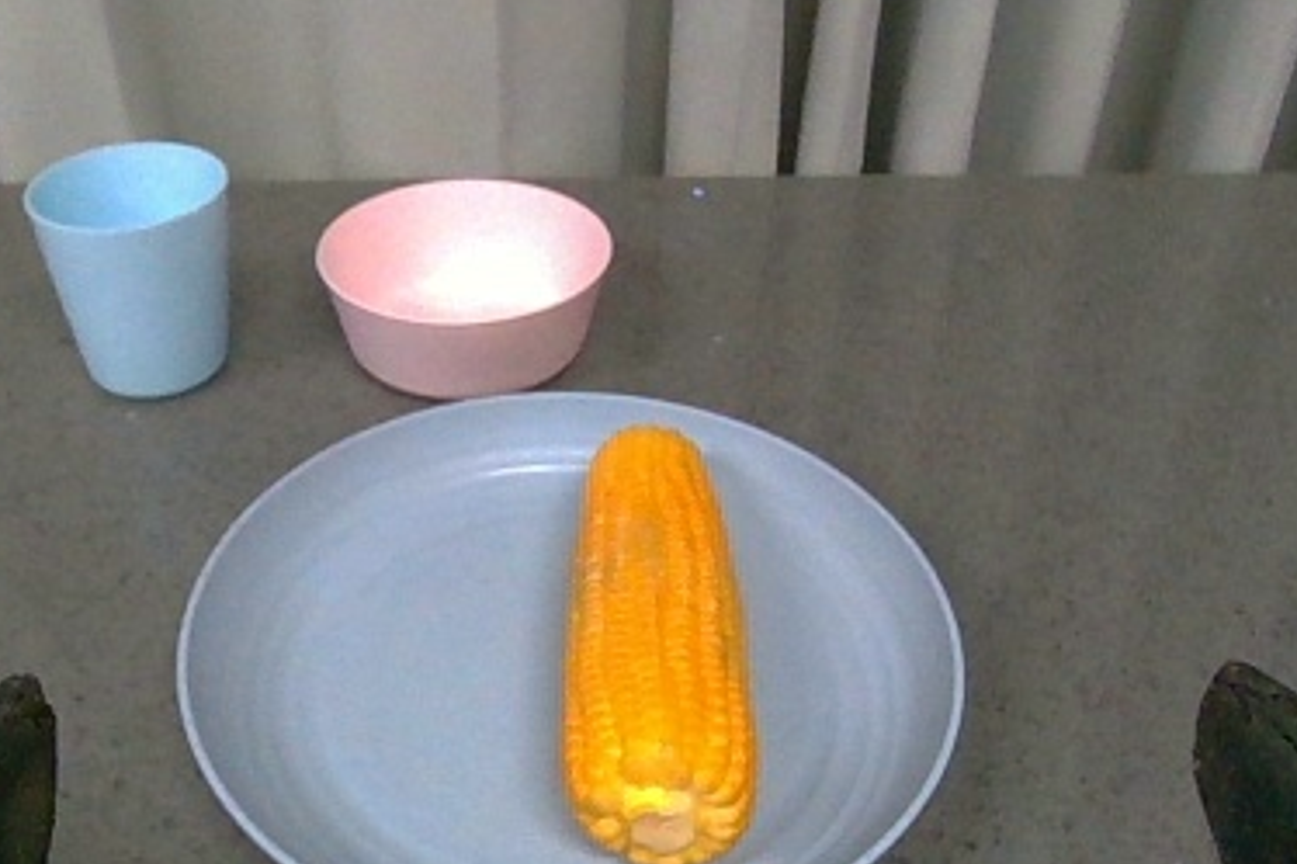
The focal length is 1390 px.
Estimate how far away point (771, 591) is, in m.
0.433
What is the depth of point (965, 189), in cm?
70.4
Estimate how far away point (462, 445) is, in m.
0.483
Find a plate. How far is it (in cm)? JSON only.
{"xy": [372, 661], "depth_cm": 41.8}
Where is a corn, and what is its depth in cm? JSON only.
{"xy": [653, 643], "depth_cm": 36.3}
